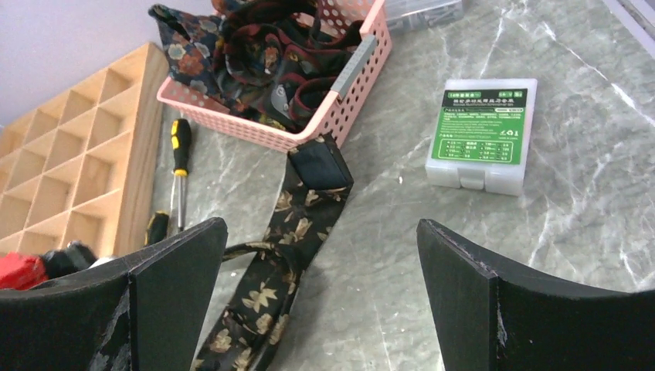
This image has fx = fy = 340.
Is the spot at 542,126 less than 100 mm out from the lens? Return JSON. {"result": false}
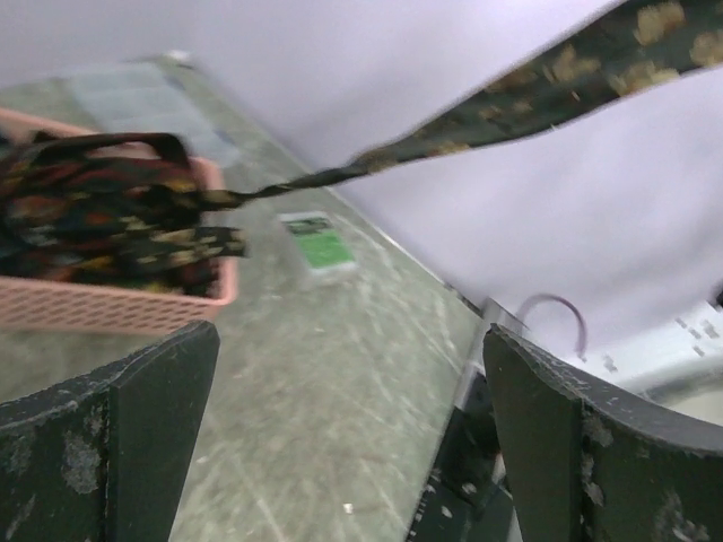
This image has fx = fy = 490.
Is the spot at 171,347 less than 180 mm out from the lens? Return JSON. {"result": true}
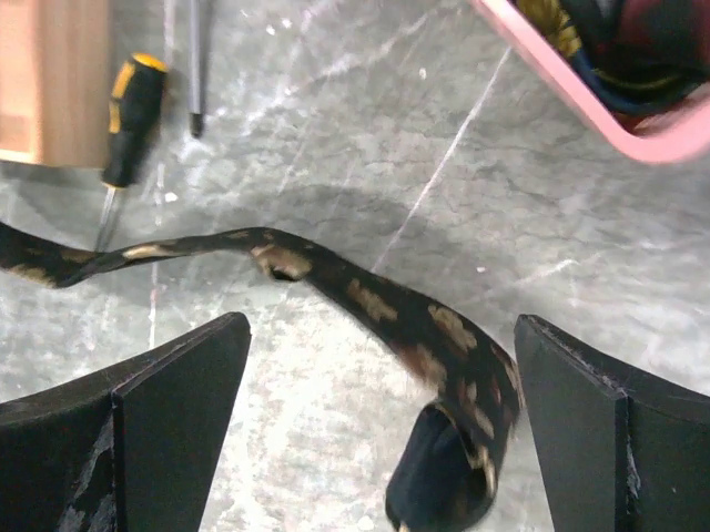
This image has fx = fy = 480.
Is the spot at 363,452 less than 150 mm out from the lens? Return JSON. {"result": false}
